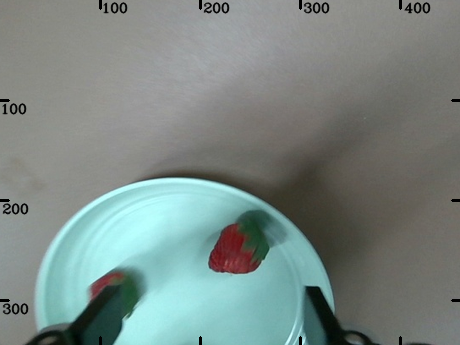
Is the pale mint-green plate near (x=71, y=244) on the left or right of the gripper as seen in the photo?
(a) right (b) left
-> b
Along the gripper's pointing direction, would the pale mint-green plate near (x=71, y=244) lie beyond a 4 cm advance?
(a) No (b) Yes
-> b
